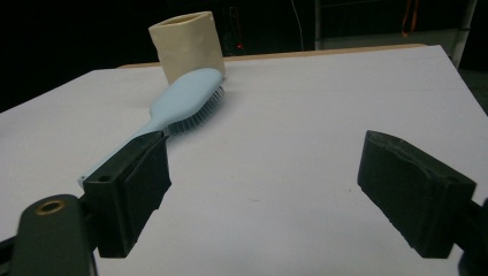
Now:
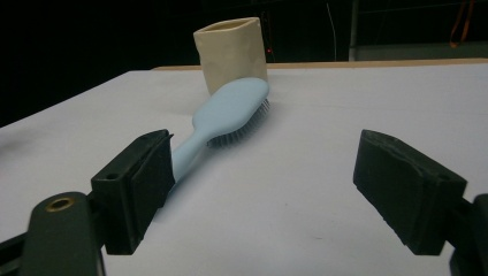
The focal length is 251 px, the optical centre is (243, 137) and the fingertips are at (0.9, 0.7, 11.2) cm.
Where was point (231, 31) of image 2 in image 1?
[184, 25]
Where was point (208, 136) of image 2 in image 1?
[164, 123]
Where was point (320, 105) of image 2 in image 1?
[272, 90]
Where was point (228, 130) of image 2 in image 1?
[182, 116]
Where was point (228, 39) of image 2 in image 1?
[181, 33]
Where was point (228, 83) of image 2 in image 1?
[184, 74]
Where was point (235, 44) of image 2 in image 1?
[188, 37]
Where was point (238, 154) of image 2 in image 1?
[194, 139]
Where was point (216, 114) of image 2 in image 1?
[171, 102]
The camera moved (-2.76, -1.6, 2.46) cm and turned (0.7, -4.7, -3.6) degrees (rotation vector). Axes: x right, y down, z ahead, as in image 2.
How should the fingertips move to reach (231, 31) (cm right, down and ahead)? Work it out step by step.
Same point in image 1: (184, 25)
Lens distortion: small
Without the rotation = (184, 25) rotated by (-0.7, 4.7, 3.6) degrees = (212, 27)
Parallax in x = 212 − 231 = -19 px
Pixels from centre = 212 − 243 = -31 px
Depth = (focal length × move right − pixels from centre × move ahead) / parallax = (251 × (-2.76) − (-31) × 2.46) / (-19) = (-692.76 − (-76.26)) / (-19) = -616.5 / (-19) = 32.4 cm
Right of the camera = (x − centre x) × depth / focal length = (231 − 243) × 32.4 / 251 = -1.5 cm
Down from the camera = (y − centre y) × depth / focal length = (31 − 137) × 32.4 / 251 = -13.7 cm
Offset = (right, down, depth) − fingertips = (-1.5, -13.7, 32.4) − (0.9, 0.7, 11.2) = (-2.4, -14.4, 21.2) cm
Between the fingers? no
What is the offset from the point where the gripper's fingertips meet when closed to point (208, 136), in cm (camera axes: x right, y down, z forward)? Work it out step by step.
Same point in image 1: (164, 123)
Lens distortion: small
Without the rotation = (164, 123) rotated by (-0.7, 4.7, 3.6) degrees = (187, 122)
Parallax in x = 187 − 208 = -21 px
Pixels from centre = 187 − 243 = -56 px
Depth = (focal length × move right − pixels from centre × move ahead) / parallax = (251 × (-2.76) − (-56) × 2.46) / (-21) = (-692.76 − (-137.76)) / (-21) = -555 / (-21) = 26.4 cm
Right of the camera = (x − centre x) × depth / focal length = (208 − 243) × 26.4 / 251 = -3.7 cm
Down from the camera = (y − centre y) × depth / focal length = (136 − 137) × 26.4 / 251 = -0.1 cm
Offset = (right, down, depth) − fingertips = (-3.7, -0.1, 26.4) − (0.9, 0.7, 11.2) = (-4.6, -0.8, 15.2) cm
Between the fingers? no
